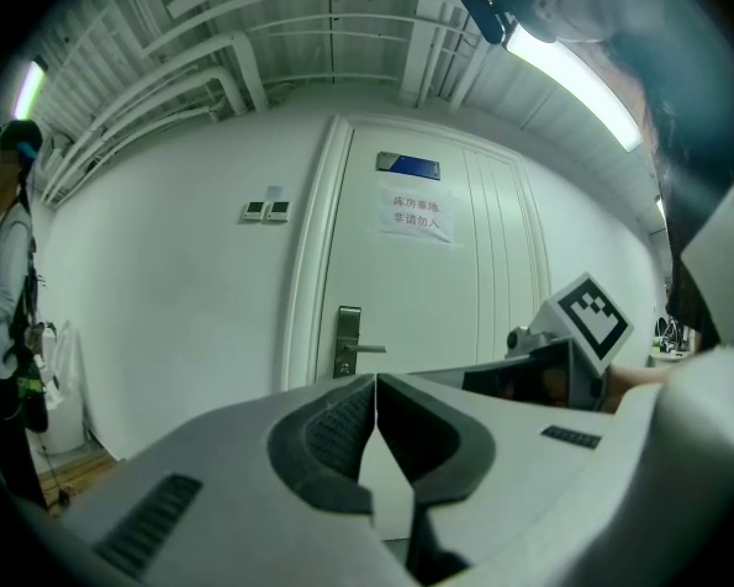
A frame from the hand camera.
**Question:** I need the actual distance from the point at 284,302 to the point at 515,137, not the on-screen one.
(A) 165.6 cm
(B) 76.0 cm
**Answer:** A

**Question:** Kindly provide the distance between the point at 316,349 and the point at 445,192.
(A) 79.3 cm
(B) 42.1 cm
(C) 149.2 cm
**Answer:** A

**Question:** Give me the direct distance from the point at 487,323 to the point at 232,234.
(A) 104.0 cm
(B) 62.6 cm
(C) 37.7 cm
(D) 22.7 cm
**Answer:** A

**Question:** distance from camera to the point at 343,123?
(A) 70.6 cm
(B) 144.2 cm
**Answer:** A

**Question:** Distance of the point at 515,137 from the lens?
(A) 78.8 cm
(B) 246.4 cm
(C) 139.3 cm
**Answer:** A

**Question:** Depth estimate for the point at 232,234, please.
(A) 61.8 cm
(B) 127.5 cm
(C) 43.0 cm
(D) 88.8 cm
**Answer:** A

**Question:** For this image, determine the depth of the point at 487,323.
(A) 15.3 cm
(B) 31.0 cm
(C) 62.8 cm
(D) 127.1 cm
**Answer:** C

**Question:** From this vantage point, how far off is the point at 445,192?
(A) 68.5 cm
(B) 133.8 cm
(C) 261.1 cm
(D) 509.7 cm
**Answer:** A

